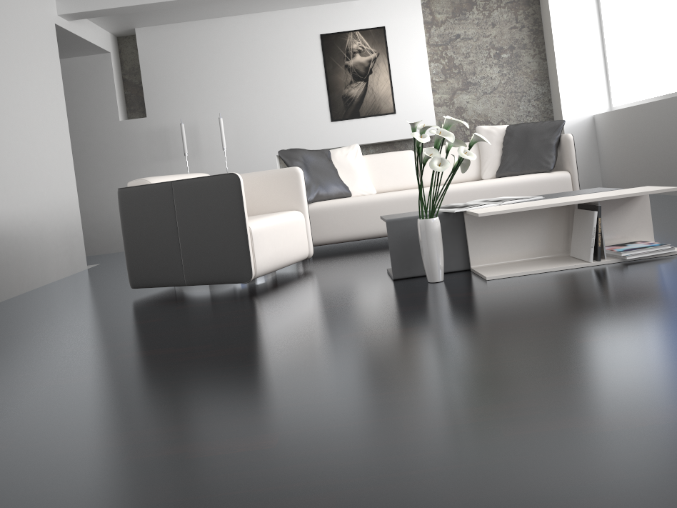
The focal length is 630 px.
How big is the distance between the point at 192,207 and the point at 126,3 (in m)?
3.11

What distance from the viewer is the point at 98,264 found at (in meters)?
6.11

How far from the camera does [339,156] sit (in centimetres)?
523

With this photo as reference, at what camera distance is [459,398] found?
62.6 inches

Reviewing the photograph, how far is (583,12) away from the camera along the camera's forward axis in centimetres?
688

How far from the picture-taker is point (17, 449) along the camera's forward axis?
5.40 feet

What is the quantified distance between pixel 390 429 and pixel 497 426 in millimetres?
235

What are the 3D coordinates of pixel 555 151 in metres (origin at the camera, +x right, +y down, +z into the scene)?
(1.70, -0.80, 4.83)

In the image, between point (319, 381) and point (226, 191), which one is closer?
point (319, 381)

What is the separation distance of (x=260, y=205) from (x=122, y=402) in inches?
94.9

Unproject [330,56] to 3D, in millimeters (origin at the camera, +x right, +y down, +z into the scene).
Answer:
(-95, -2240, 6944)

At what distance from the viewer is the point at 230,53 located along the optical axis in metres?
6.94

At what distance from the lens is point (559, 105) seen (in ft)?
23.2

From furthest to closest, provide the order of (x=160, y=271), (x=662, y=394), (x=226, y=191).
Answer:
(x=160, y=271) → (x=226, y=191) → (x=662, y=394)

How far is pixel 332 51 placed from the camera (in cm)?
694

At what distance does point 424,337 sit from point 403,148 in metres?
5.44

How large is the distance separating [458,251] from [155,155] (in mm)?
4827

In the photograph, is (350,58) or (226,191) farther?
(350,58)

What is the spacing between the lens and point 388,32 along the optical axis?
691cm

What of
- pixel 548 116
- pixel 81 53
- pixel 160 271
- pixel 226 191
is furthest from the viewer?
pixel 548 116

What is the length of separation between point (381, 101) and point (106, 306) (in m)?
4.34

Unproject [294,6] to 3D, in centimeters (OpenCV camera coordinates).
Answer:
(-49, -277, 679)

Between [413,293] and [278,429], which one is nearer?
[278,429]
